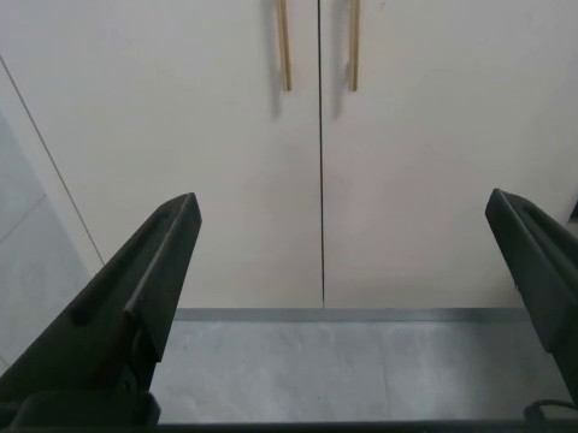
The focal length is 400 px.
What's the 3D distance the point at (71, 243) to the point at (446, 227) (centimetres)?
64.6 cm

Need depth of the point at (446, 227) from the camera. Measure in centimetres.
63.1 cm

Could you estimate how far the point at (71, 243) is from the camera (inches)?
27.9 in

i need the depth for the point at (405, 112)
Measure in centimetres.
51.3 cm

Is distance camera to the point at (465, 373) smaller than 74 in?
yes

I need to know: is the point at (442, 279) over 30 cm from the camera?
yes

